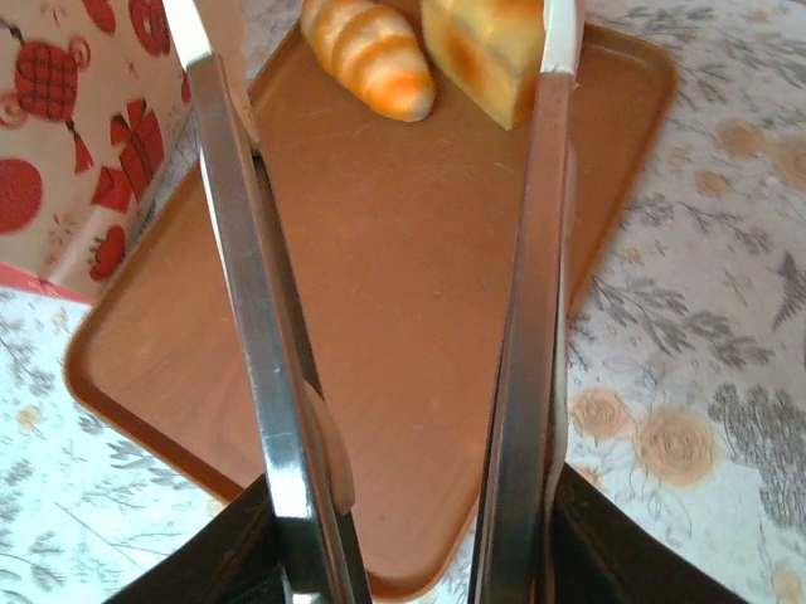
(1) In the left-right direction, how far is the brown board at 398,213 from the fingers in centimeters?
Solution: It's 0.7 cm left.
(2) Going 40 cm along the direction the fingers point: short of the brown board at 398,213 still? (Y/N)
Solution: N
